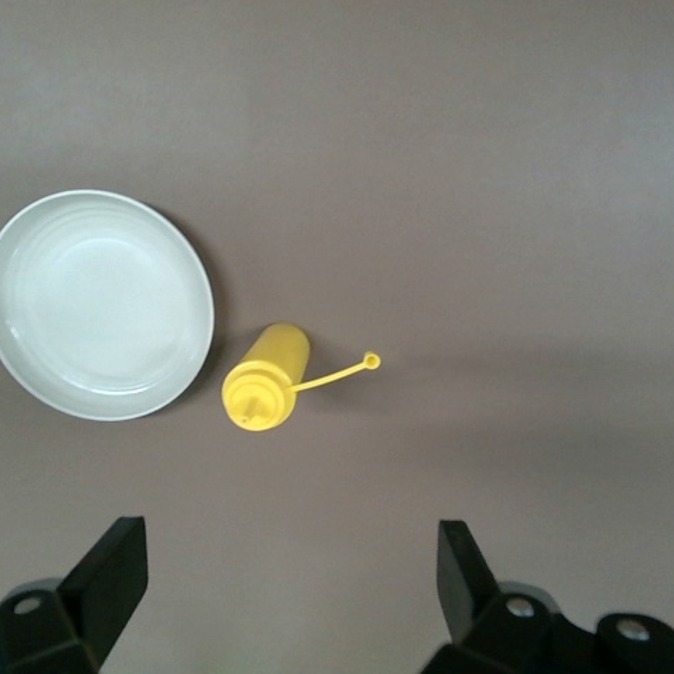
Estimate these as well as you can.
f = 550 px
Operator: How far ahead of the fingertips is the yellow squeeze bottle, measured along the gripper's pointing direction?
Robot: 17.4 centimetres
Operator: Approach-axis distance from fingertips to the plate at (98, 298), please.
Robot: 32.4 centimetres
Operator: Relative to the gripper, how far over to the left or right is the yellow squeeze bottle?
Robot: 3.1 centimetres left
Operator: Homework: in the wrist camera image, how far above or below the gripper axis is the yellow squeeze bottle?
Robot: 1.1 centimetres up
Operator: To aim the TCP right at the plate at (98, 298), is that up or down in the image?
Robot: up
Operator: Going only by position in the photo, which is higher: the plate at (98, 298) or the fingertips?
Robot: the plate at (98, 298)
